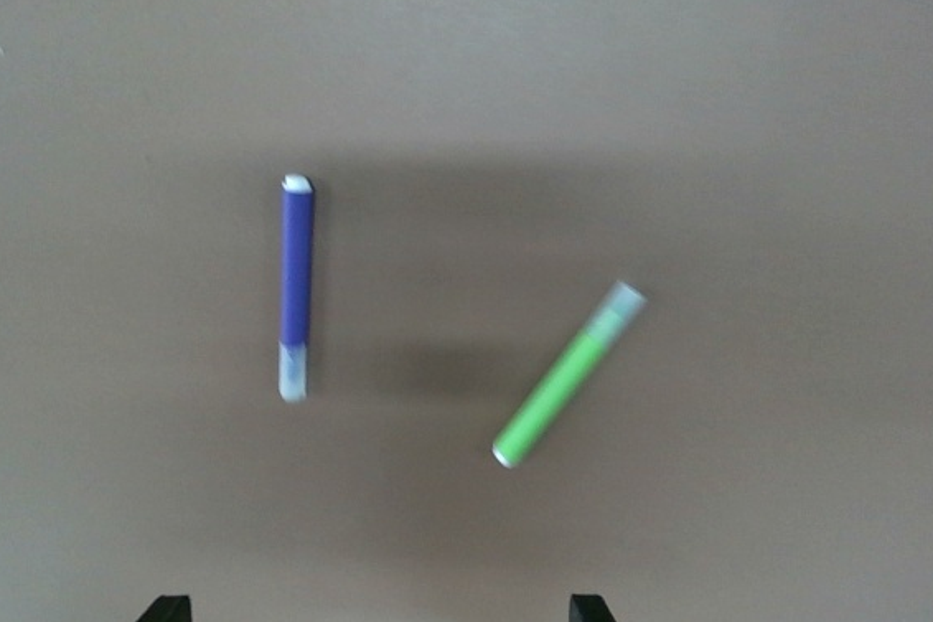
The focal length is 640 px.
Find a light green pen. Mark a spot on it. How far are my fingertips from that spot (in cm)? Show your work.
Where the fingertips would meet: at (382, 610), depth ~ 16.4 cm
Light green pen: at (623, 302), depth ~ 35.7 cm
Ahead = object depth - fingertip depth = 35.7 - 16.4 = 19.3 cm
Right of the fingertips ~ 12.3 cm
Down from the fingertips ~ -9.9 cm
Distance = sqrt(ahead**2 + right**2 + down**2) = sqrt(19.3**2 + 12.3**2 + (-9.9)**2) = 24.9 cm
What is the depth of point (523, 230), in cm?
34.7
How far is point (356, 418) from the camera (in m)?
0.408
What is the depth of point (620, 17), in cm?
29.9
